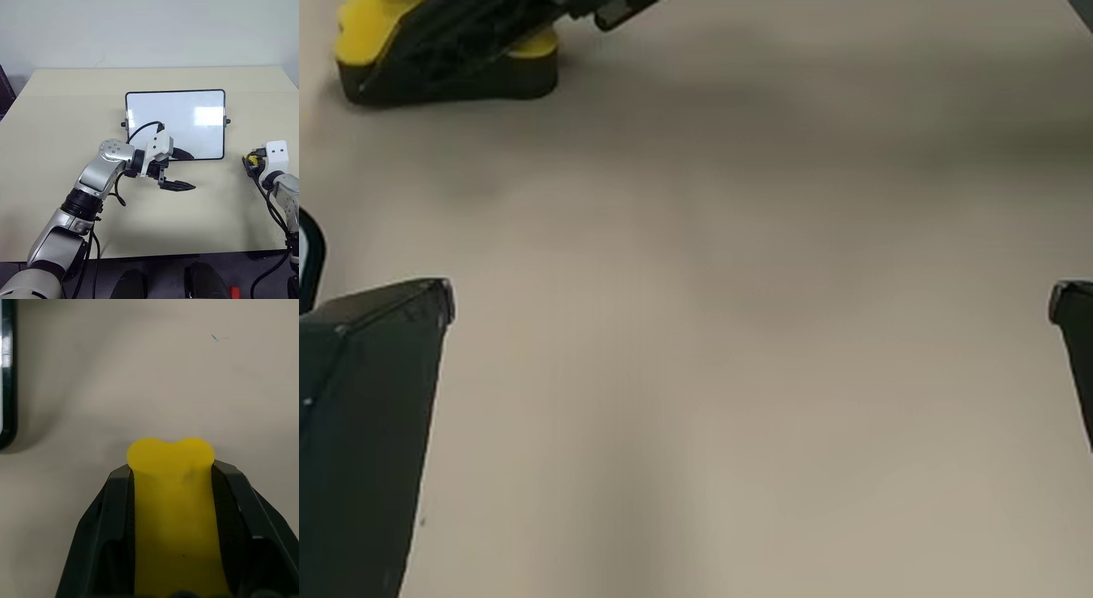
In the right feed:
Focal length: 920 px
The distance from the camera to the yellow eraser at (371, 26) is 29.2 centimetres.
Of the two, point (660, 558) and point (458, 22), the farther is point (458, 22).
From where the picture was taken, point (404, 327) is about 8.9 centimetres away.
The yellow eraser at (371, 26) lies at a distance from point (404, 327) of about 23.5 centimetres.
The camera is separated from point (395, 54) by 28.0 centimetres.
The photo places point (379, 384) at a depth of 8.1 centimetres.
